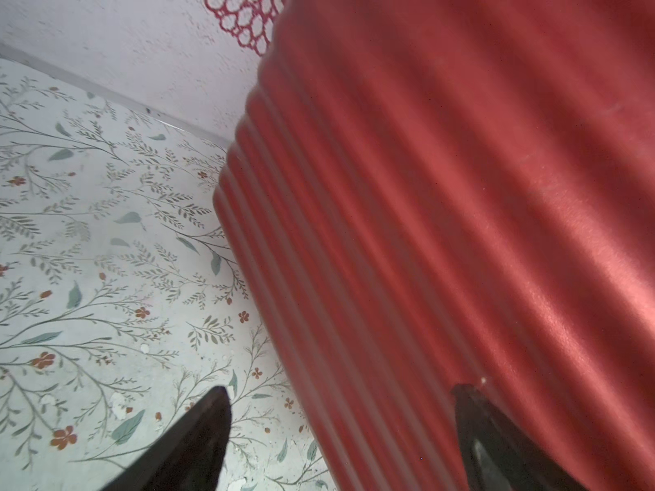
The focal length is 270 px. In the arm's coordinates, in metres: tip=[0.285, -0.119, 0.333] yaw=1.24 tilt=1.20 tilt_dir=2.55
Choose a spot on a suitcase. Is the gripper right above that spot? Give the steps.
Suitcase: pixel (488, 195)
Going straight down, the gripper lands at: (188, 446)
Error right in the image ~ 0.046 m
Error up in the image ~ 0.079 m
Image right, in the arm's axes = (cos(yaw), sin(yaw)) = (cos(1.24), sin(1.24)) = (0.325, 0.946)
Image up, in the arm's axes = (-sin(yaw), cos(yaw)) = (-0.946, 0.325)
Move = error right * image right + error up * image up = 0.046 * (0.325, 0.946) + 0.079 * (-0.946, 0.325) = (-0.060, 0.069) m
New position = tip + move = (0.285, -0.119) + (-0.060, 0.069) = (0.225, -0.050) m
Length of the move = sqrt((-0.060)**2 + 0.069**2) = 0.091 m
Lined up (within 0.02 m)? 0.091 >= 0.02, so no
